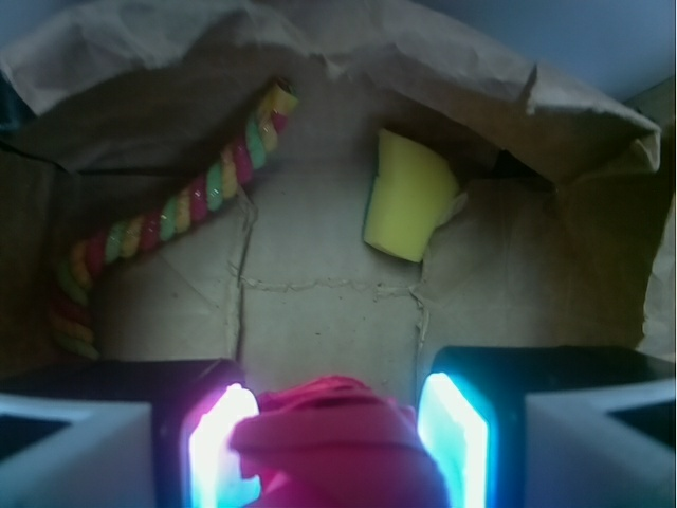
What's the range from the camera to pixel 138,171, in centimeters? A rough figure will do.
Approx. 19 cm
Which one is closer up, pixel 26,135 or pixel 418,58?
Pixel 418,58
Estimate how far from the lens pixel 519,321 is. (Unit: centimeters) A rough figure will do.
Approx. 20 cm
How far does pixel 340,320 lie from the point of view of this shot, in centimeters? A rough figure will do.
Approx. 20 cm
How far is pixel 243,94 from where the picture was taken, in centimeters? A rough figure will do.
Approx. 16 cm
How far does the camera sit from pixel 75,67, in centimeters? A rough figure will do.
Approx. 9 cm
